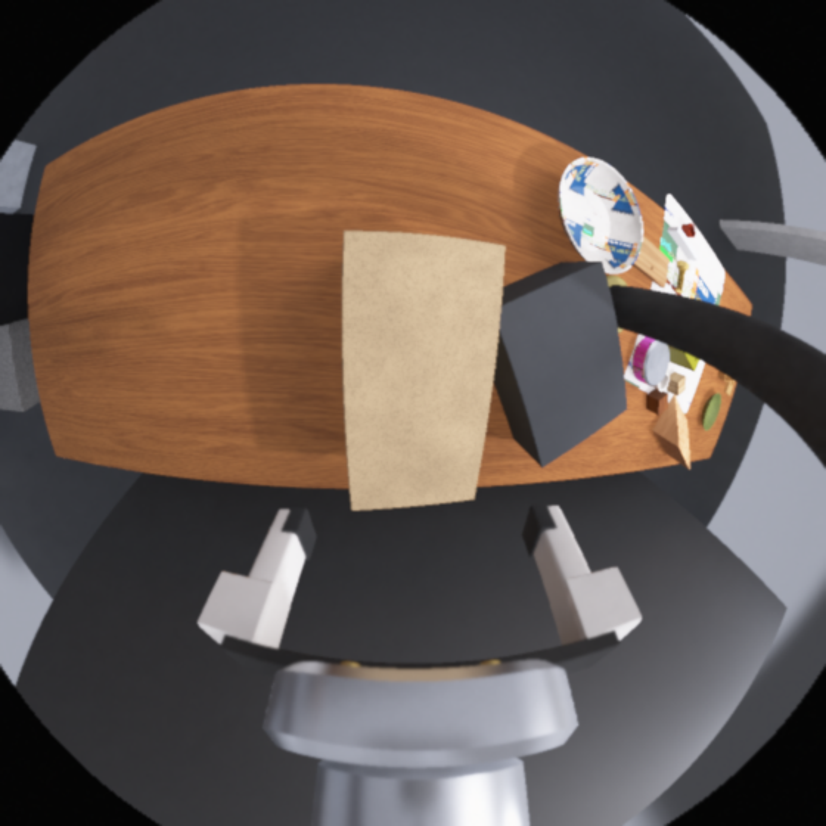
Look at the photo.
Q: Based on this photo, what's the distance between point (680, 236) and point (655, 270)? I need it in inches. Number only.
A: 4.4
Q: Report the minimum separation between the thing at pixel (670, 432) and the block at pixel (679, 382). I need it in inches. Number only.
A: 0.8
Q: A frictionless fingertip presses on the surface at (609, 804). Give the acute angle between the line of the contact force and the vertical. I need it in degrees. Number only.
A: 90
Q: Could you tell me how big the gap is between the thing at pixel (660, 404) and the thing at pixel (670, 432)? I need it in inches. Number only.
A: 2.1
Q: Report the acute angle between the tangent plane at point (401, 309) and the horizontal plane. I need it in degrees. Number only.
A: 0
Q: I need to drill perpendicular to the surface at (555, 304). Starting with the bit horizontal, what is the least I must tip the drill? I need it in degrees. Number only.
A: 90
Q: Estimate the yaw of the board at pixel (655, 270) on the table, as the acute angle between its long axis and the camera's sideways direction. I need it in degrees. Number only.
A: 13
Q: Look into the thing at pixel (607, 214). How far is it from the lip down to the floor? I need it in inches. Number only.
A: 1.6
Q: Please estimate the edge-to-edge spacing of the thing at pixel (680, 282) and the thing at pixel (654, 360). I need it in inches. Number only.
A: 4.5
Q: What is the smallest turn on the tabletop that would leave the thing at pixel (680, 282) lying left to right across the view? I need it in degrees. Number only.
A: 79
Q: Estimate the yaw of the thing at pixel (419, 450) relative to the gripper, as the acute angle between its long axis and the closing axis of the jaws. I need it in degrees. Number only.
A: 86
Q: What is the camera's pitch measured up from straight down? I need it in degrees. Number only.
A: 25
